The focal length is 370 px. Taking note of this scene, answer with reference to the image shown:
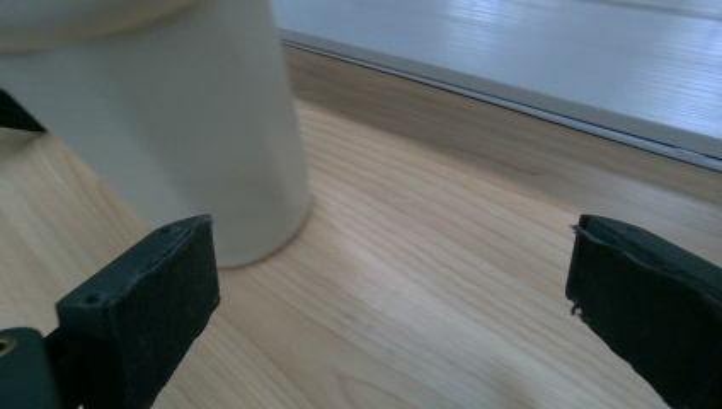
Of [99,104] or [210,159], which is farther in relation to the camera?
[210,159]

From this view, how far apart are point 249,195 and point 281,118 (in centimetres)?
3.5

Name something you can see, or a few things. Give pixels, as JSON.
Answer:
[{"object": "pale grey flat shelf panel", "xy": [527, 58]}, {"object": "light wooden table", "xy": [426, 256]}]

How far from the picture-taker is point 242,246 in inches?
7.02

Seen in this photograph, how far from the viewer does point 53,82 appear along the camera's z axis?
0.10 m

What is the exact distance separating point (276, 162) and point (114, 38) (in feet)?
0.25

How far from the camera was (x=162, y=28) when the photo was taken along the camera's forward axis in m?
0.10

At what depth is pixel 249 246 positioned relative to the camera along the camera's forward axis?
0.590ft

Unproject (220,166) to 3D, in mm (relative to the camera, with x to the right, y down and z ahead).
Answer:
(-54, -15, 142)

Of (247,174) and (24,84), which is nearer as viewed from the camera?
(24,84)

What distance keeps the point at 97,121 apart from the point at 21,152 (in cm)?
27.1

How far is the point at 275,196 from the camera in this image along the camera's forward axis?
17.1 centimetres

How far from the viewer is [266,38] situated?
0.436 ft

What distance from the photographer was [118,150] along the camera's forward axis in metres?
0.12

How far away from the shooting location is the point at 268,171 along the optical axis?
0.521 feet

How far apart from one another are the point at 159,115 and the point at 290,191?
73 millimetres

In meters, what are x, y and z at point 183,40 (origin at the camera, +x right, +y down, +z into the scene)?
(-0.051, -0.047, 0.106)

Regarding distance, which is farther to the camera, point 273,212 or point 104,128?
point 273,212
